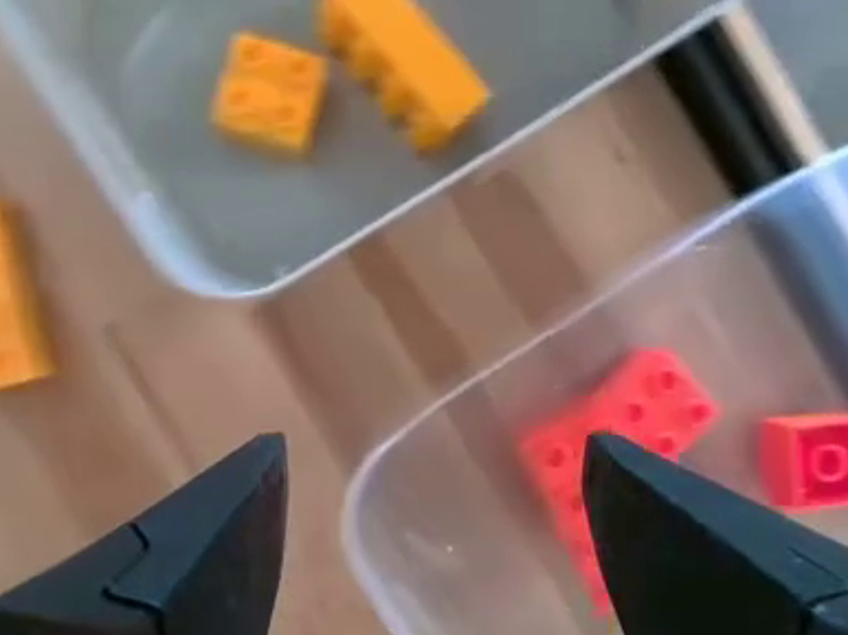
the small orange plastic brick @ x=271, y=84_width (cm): 3.4
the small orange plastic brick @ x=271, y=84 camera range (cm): 23.8
